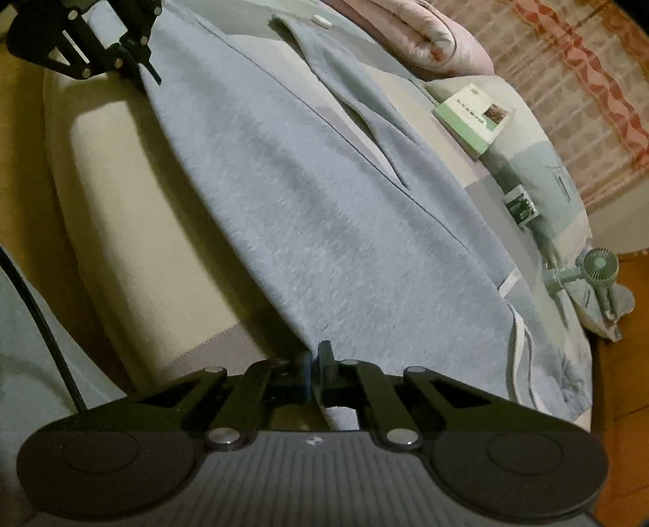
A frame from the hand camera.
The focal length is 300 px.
distance from camera to the small dark green box at (521,208)? Answer in a sentence.
Along the camera's viewing axis, the small dark green box at (521,208) is 567 millimeters out.

how far away is the bed sheet at (134,211) from the camera in this shot
Answer in a sentence.
The depth of the bed sheet at (134,211) is 151 millimeters.

Give me the range from the camera to the green-and-white box at (472,118). Answer in a sentence.
The green-and-white box at (472,118) is at a depth of 624 millimeters.

Please compute the straight-line distance between the pink quilt at (426,36) and the green-and-white box at (472,118). Answer in a sentence.
The distance from the pink quilt at (426,36) to the green-and-white box at (472,118) is 414 millimeters.

I need to know: is the spot at (192,399) nearer the camera than the pink quilt at (426,36) is?
yep

Give me the range from the camera to the spot at (366,133). Answer in a sentence.
Seen from the camera, the spot at (366,133) lies at a depth of 347 millimeters.

What's the range from the camera to the spot at (342,285)? Answer in a sentence.
The estimated depth of the spot at (342,285) from the camera is 199 millimeters.

